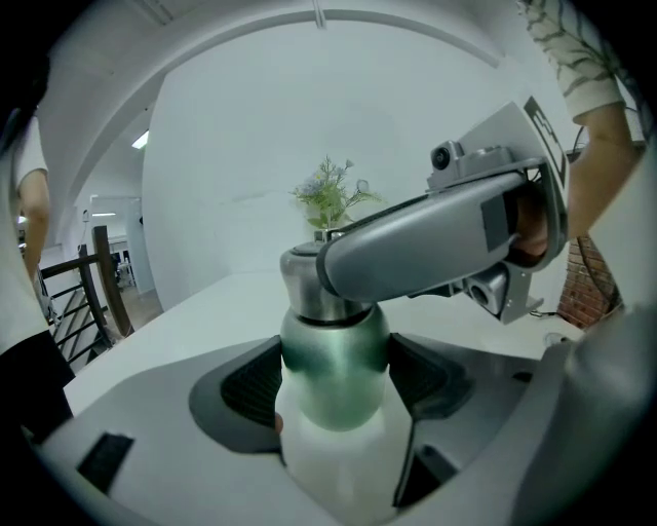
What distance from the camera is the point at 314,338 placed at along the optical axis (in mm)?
81

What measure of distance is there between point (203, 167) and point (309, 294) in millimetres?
748

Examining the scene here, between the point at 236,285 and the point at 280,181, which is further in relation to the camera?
the point at 280,181

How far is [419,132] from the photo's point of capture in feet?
1.450

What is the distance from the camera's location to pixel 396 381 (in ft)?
0.304

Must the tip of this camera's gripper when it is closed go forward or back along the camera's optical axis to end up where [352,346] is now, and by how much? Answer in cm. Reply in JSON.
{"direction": "back", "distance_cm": 2.9}

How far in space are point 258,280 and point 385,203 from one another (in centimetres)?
50.2

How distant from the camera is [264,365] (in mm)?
80

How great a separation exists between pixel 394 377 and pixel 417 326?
15.4 centimetres

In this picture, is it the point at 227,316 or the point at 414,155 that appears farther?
the point at 414,155

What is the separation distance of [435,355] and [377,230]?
76 mm

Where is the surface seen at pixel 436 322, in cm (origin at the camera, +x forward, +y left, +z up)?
(21.8, -17.5, -9.9)

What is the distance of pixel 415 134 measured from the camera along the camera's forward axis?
445mm

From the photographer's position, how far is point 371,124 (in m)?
0.442

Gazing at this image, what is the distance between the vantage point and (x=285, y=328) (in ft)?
0.309

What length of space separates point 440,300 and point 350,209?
38.9cm

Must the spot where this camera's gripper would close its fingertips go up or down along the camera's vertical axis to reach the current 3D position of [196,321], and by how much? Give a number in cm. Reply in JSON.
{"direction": "down", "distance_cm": 6.4}

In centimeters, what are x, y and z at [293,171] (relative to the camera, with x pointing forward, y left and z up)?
(48.2, 13.1, 31.6)

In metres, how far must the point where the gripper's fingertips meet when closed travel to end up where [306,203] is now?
0.385

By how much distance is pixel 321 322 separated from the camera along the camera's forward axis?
0.083 metres

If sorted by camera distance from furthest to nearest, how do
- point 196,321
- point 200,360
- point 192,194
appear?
point 192,194, point 196,321, point 200,360

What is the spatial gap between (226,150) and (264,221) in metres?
0.336

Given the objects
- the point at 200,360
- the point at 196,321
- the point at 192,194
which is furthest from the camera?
the point at 192,194

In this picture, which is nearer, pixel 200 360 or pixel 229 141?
pixel 200 360

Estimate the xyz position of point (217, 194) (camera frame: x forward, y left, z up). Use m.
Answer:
(0.493, 0.440, 0.262)

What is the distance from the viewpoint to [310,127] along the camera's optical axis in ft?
1.460

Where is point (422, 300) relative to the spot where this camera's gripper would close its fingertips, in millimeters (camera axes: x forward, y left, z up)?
(174, -177, -24)
